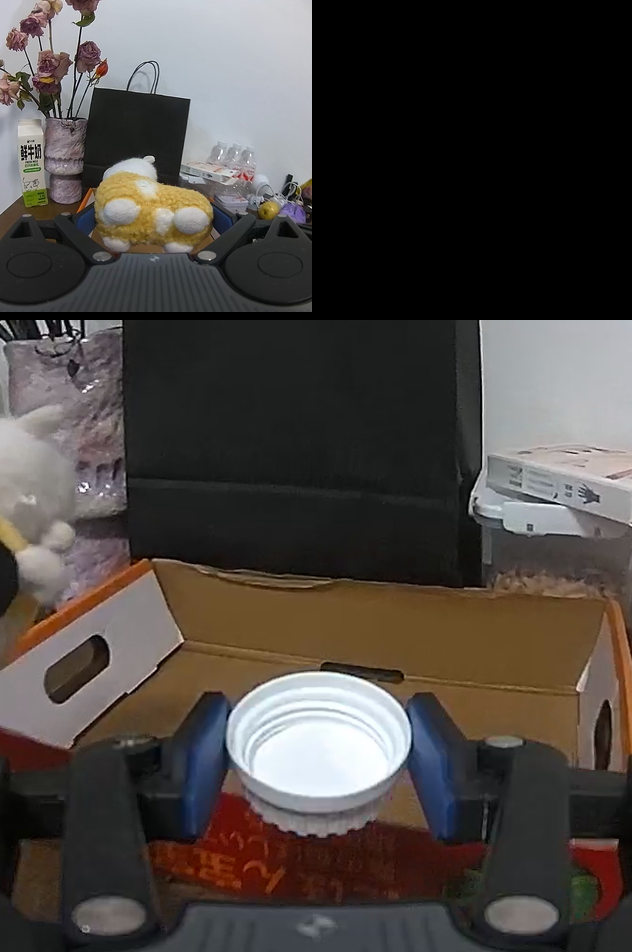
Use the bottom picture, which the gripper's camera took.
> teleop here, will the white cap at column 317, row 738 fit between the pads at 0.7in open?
no
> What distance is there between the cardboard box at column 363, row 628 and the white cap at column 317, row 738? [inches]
13.5
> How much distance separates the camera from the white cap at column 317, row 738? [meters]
0.129
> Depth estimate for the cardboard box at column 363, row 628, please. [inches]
18.5
